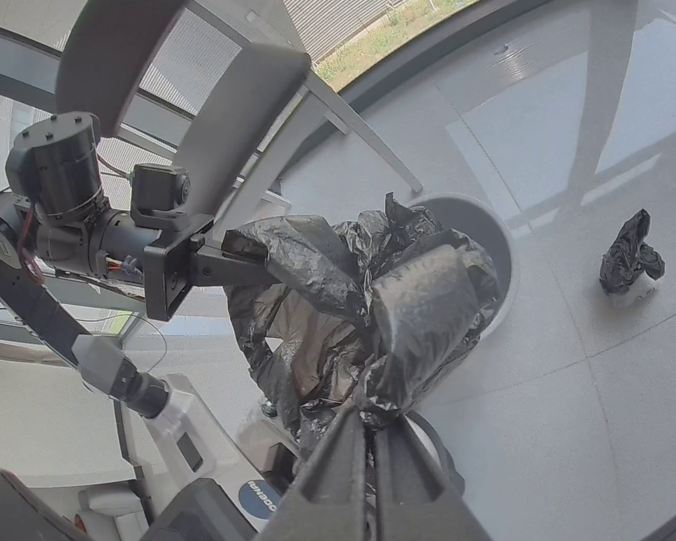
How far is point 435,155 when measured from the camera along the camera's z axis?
62.4cm

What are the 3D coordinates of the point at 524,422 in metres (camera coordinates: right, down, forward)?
(0.372, 0.316, 0.418)

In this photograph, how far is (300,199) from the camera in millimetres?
919

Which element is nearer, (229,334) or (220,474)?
(220,474)

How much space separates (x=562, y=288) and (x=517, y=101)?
1.523 ft

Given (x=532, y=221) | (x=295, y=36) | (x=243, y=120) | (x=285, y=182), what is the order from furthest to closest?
(x=285, y=182), (x=295, y=36), (x=532, y=221), (x=243, y=120)

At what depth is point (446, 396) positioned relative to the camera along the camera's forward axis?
53.0cm

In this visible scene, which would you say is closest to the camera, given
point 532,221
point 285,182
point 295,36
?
point 532,221

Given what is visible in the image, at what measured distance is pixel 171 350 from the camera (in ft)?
4.71

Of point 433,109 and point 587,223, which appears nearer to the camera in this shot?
point 587,223

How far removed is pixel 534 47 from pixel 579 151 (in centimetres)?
36.1

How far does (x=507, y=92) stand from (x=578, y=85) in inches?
7.30

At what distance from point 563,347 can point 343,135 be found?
86.9cm

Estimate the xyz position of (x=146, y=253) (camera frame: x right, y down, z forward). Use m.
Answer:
(-0.114, -0.009, 0.139)

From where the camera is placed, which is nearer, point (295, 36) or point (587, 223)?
point (587, 223)

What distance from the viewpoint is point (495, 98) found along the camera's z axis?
532 millimetres

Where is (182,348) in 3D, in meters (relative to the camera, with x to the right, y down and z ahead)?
(-0.868, 0.431, 1.346)

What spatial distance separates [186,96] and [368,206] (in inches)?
29.07

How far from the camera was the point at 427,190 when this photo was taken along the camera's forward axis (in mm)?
626

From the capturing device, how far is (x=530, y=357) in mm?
437

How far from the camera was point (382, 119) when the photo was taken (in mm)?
749

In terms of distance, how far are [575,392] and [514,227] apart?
36.4 cm

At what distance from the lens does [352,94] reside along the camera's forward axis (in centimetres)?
76.5
